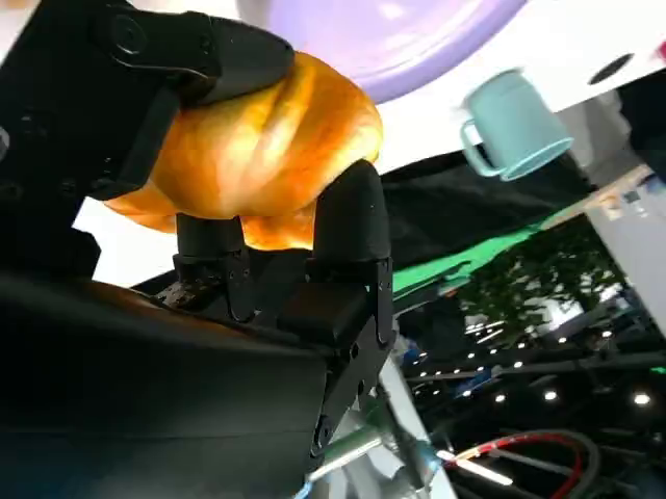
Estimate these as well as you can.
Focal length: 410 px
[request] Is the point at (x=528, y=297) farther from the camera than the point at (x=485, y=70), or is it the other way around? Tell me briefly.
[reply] The farther one is the point at (x=528, y=297).
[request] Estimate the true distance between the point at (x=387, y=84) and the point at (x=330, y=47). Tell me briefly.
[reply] Best guess: 0.06m.
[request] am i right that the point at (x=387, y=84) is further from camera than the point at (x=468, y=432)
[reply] no
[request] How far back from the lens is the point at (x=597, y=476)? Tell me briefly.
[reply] Somewhere near 3.34m.
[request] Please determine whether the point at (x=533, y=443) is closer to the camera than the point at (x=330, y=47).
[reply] no
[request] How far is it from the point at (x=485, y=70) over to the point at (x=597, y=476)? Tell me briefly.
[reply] Straight line: 4.12m.
